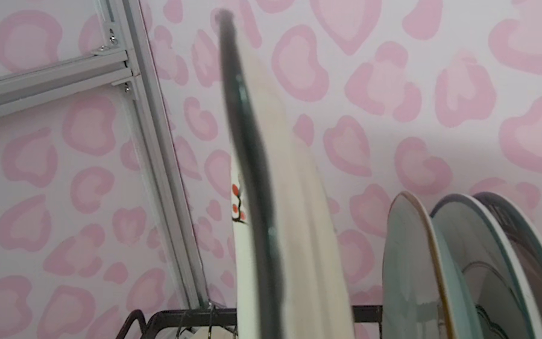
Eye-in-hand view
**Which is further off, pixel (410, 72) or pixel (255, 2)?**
Pixel (255, 2) is the more distant one.

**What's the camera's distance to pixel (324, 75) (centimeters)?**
That's 41 cm.

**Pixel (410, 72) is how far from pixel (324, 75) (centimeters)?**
Close to 9 cm.

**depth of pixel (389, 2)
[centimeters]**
About 34 cm from the camera.

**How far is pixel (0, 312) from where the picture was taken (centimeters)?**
About 52 cm from the camera.

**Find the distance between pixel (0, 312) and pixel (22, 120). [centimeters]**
Somewhere around 21 cm.

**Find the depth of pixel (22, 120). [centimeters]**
Estimated at 49 cm.

